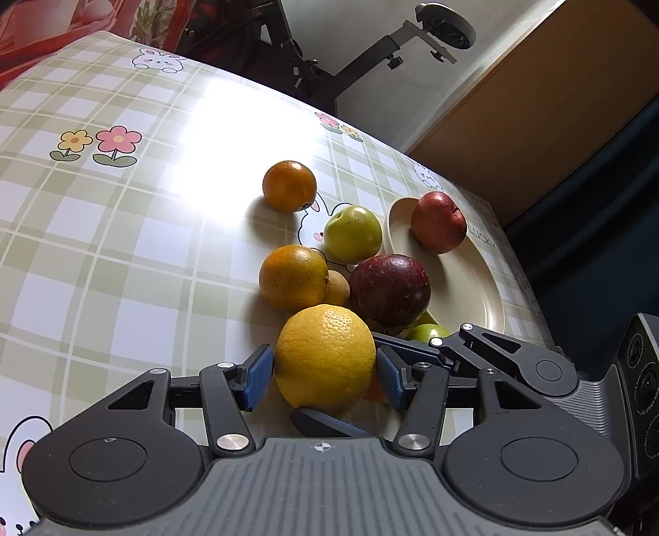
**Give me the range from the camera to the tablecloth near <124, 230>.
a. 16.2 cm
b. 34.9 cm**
a

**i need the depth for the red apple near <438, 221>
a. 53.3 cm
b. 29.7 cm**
b

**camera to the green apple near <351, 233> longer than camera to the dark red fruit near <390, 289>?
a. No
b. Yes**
b

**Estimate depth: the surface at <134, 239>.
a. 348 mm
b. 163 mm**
b

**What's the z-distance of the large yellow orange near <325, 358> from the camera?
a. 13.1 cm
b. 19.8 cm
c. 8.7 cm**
a

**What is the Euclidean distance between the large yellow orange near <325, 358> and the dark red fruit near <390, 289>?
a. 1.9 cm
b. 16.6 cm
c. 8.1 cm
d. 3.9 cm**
c

